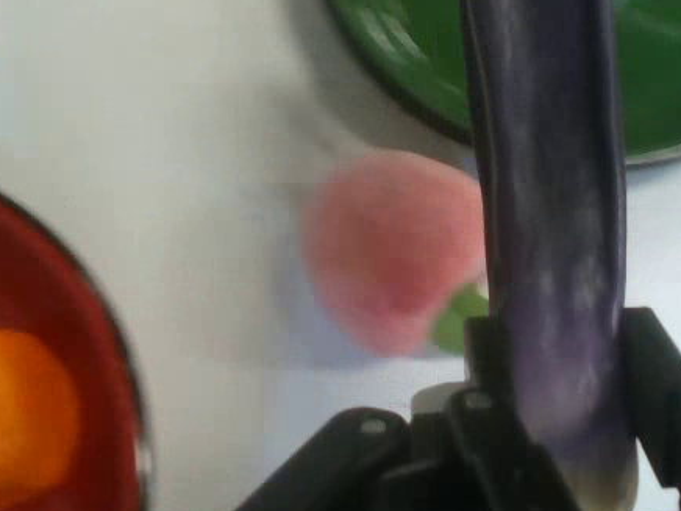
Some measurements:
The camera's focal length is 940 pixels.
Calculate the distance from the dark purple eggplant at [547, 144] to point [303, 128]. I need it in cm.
approximately 21.9 cm

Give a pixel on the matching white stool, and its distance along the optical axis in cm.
I don't see any matching white stool in this image.

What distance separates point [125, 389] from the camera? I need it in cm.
approximately 31.9 cm

